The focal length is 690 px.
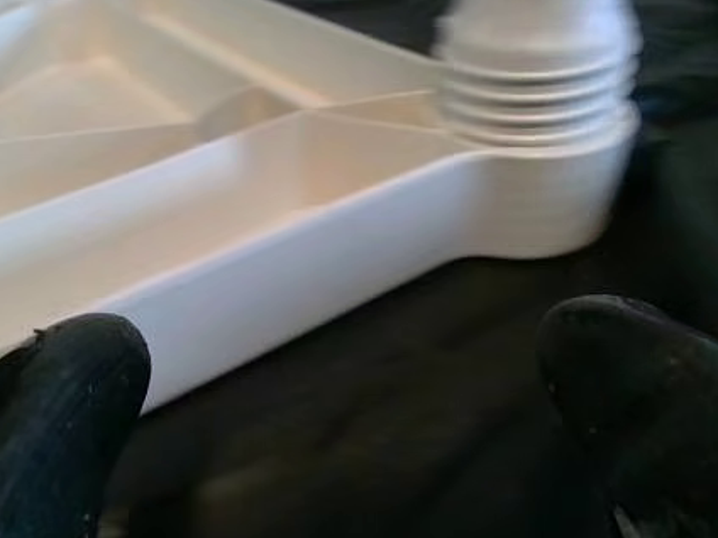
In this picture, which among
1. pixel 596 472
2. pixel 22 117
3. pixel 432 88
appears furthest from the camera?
pixel 22 117

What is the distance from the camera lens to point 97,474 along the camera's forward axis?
7.6cm

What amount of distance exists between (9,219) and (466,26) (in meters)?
0.113

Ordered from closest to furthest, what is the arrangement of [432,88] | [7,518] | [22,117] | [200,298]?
1. [7,518]
2. [200,298]
3. [432,88]
4. [22,117]

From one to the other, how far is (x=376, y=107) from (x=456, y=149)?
1.37 inches

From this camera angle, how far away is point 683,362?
74 mm

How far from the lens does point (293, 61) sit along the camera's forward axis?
23.9 cm

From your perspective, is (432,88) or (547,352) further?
(432,88)

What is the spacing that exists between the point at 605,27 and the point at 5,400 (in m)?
0.138

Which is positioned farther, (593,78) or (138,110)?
(138,110)

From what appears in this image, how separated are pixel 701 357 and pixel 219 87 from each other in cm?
20.9

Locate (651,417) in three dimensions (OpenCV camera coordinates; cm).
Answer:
(3.0, 1.6, 7.6)

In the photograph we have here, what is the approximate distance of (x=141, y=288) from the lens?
0.117 meters

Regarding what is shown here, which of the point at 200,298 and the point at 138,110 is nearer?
the point at 200,298

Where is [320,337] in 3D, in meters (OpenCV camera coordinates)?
(-0.009, 0.015, 0.155)

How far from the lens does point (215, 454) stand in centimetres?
12.8

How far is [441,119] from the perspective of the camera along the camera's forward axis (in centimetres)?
16.9

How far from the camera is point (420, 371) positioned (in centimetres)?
14.4

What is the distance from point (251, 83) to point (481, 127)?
109mm

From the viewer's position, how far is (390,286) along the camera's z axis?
0.160 metres

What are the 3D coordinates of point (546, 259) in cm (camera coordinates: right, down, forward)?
(4.5, -0.2, 17.2)

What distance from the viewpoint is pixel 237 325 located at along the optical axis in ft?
0.447
